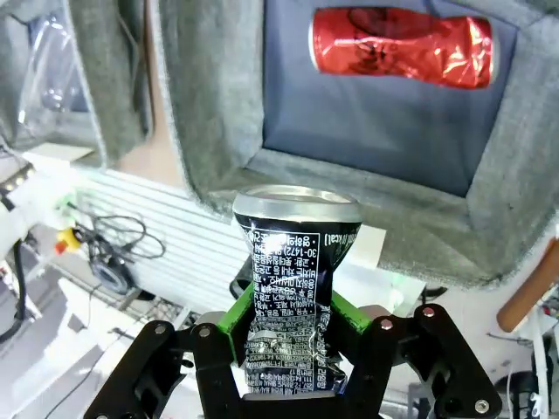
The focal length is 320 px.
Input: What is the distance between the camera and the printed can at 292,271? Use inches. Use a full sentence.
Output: The printed can at 292,271 lies at roughly 4.4in from the camera.
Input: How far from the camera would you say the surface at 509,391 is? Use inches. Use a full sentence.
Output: The depth at the surface at 509,391 is 62.2in.
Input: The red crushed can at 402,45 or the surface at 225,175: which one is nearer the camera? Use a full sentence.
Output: Of the red crushed can at 402,45 and the surface at 225,175, the camera is closer to the red crushed can at 402,45.
